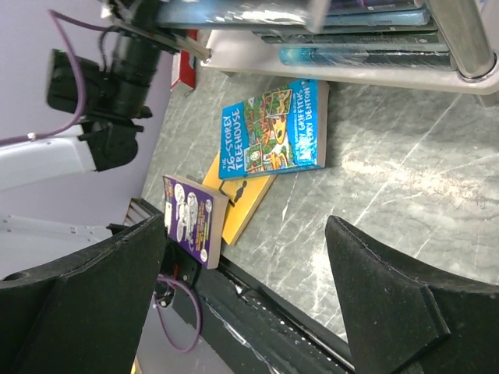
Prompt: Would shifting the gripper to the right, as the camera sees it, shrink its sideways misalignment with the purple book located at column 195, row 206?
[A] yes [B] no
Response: B

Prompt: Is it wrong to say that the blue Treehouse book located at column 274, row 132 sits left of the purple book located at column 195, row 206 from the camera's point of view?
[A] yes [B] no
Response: A

